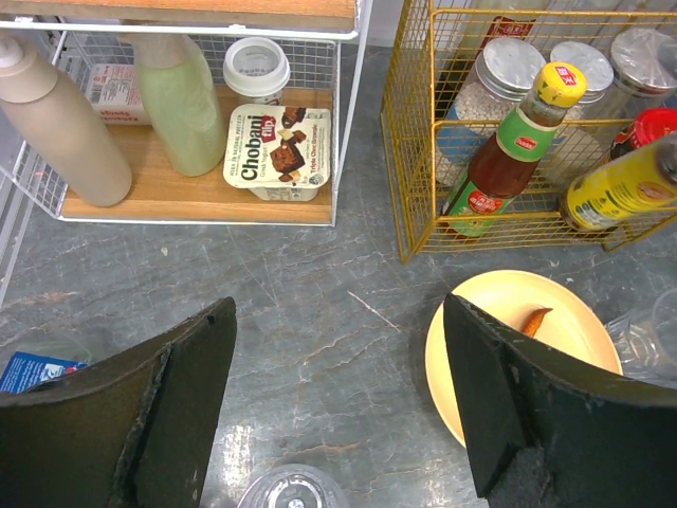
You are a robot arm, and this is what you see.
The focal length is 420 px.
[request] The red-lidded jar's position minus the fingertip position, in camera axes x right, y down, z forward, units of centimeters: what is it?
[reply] (26.0, -12.9, 18.9)
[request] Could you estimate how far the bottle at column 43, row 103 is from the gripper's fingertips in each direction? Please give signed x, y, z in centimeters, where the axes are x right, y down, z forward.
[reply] (-23.7, -14.0, 17.7)
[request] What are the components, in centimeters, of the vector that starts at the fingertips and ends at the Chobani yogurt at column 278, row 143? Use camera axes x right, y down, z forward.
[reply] (-6.8, -13.8, 29.3)
